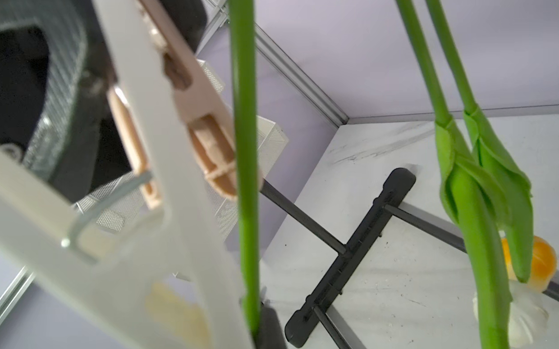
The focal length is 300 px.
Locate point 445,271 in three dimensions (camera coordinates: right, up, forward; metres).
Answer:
(0.198, -0.108, 0.399)

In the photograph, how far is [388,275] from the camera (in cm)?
45.3

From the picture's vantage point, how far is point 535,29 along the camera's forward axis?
35.5 cm

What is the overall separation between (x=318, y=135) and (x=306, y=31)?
270 mm

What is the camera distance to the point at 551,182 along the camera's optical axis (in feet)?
1.201

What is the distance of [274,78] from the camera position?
28.95 inches

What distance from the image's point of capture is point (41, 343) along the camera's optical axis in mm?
600

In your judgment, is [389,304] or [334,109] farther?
[334,109]

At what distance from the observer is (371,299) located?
0.452 metres

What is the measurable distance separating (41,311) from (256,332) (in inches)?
29.13

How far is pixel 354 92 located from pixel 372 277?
1.232 feet

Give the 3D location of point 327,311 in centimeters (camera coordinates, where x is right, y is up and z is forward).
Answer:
(7.1, -19.6, 49.6)

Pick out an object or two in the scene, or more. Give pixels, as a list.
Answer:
- peach clothespin [196,114]

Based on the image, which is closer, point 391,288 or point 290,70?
point 391,288

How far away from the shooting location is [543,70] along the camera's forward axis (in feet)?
1.289

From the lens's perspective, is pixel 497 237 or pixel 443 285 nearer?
pixel 497 237

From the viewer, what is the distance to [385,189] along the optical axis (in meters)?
0.510

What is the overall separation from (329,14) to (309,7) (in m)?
0.041
